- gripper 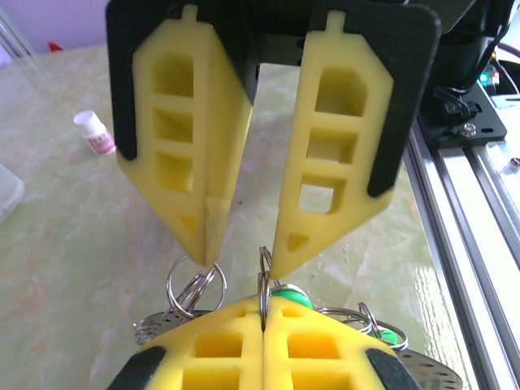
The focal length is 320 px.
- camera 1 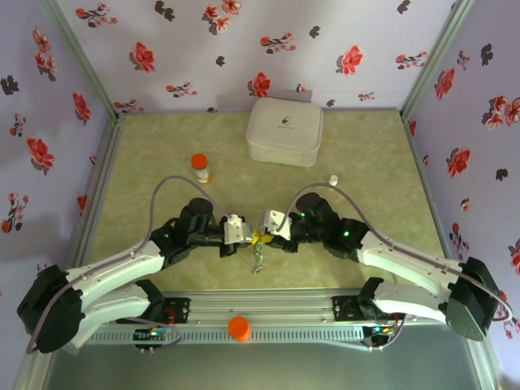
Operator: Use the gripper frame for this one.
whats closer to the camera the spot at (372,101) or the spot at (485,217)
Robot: spot at (372,101)
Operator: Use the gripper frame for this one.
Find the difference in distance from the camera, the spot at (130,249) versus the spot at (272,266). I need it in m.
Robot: 0.217
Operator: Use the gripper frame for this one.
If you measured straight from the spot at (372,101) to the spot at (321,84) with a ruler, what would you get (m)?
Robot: 0.012
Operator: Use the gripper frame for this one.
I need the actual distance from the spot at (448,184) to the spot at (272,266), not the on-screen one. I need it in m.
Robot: 0.263
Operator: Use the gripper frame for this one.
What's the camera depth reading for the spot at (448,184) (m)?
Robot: 0.286
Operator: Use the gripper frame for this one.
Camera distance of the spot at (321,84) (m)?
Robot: 0.071
